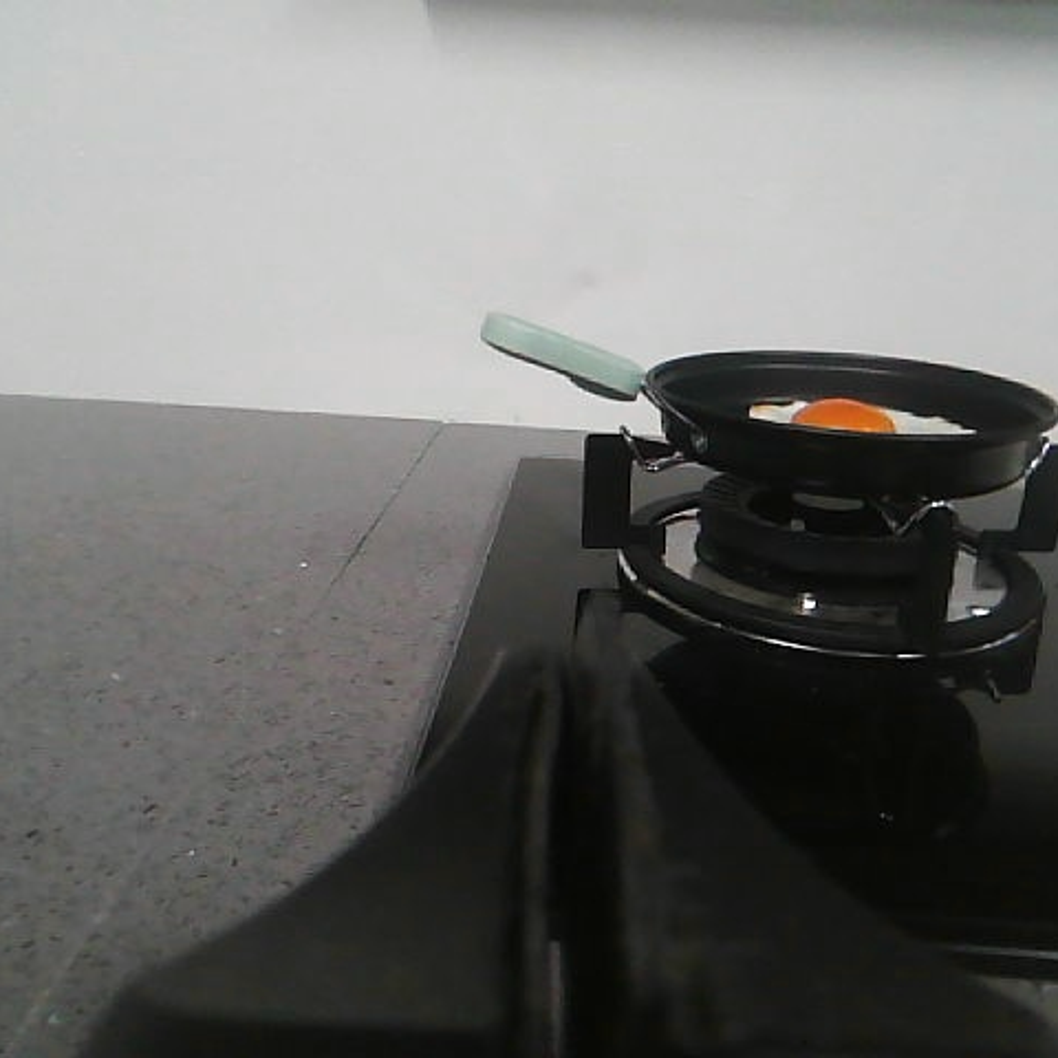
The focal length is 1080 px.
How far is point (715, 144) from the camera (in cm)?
68.6
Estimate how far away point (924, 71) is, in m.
0.670
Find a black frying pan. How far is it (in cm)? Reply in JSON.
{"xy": [847, 459], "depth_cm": 37.6}
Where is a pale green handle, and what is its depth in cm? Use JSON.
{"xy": [560, 355], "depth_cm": 38.1}
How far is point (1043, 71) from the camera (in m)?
0.669
